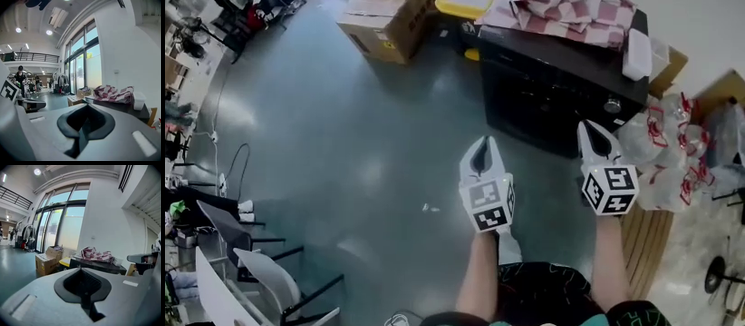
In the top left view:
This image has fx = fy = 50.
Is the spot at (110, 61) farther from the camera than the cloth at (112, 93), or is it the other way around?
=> spot at (110, 61)
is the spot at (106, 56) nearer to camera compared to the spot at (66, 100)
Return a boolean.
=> True
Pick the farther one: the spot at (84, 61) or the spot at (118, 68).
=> spot at (84, 61)
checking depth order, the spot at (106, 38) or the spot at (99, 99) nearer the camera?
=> spot at (99, 99)
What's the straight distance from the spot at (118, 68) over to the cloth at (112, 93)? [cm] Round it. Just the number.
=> 71
